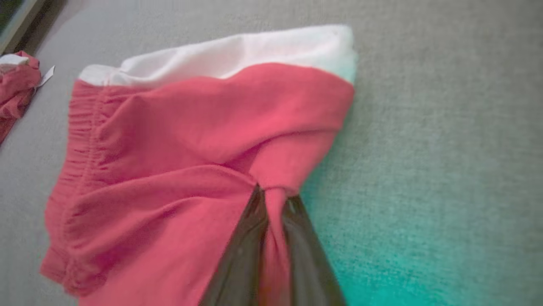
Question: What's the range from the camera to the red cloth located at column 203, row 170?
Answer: 108 millimetres

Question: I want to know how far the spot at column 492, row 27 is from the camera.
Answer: 103 millimetres

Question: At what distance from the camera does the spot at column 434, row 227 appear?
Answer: 87 millimetres

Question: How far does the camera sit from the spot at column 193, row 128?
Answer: 110 millimetres

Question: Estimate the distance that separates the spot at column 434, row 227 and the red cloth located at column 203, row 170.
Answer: 109 millimetres

